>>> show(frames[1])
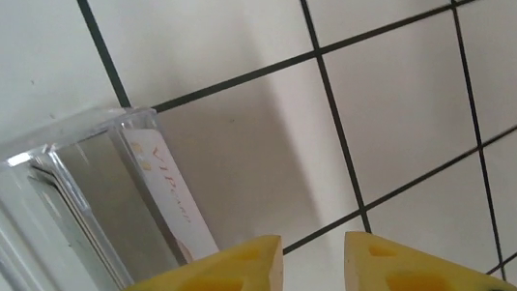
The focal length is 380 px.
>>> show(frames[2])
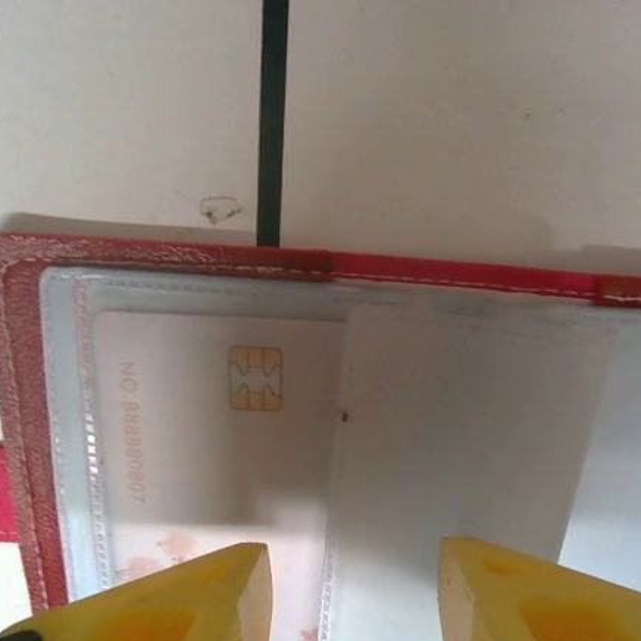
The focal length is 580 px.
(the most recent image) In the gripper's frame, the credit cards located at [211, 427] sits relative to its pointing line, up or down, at 0.017 m up.
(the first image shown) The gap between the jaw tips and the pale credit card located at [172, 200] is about 0.066 m.
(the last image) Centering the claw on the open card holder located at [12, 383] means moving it 0.060 m to the left and 0.023 m up.
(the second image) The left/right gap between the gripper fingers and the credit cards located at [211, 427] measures 0.025 m to the left.
